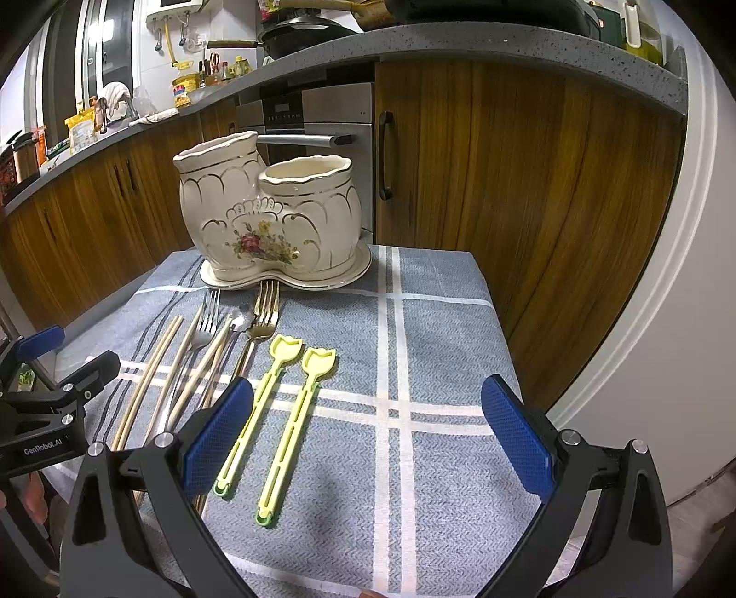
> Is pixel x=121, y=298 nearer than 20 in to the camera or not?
no
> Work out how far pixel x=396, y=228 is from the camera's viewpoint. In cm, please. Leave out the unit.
48.5
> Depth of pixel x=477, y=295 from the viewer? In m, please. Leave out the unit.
0.268
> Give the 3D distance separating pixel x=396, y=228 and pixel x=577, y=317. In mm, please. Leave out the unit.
331
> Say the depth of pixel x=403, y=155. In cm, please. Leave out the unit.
39.2
